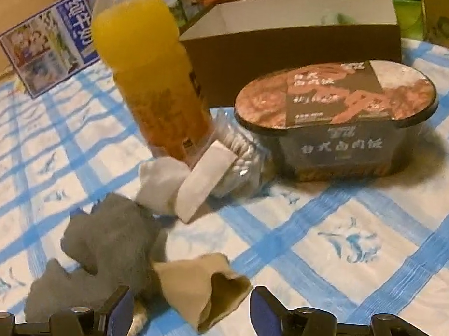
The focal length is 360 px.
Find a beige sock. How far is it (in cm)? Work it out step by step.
Position in the image: (202, 288)
Opposite edges: (178, 260), (229, 313)
Span in pixels = √((229 - 178)² + (313 - 260)²) = 74 px
Physical span ≈ 6.2 cm
Depth = focal length × physical span / span in pixels = 360 × 6.2 / 74 = 30.2 cm
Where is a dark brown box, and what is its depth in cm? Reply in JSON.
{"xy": [242, 38], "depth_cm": 43.3}
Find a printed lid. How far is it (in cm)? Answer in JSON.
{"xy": [368, 90], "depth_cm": 30.9}
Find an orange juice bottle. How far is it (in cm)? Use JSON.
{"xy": [134, 29], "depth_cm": 31.5}
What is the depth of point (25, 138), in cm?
73.2
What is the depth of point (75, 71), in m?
0.974
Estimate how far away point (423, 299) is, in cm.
23.5
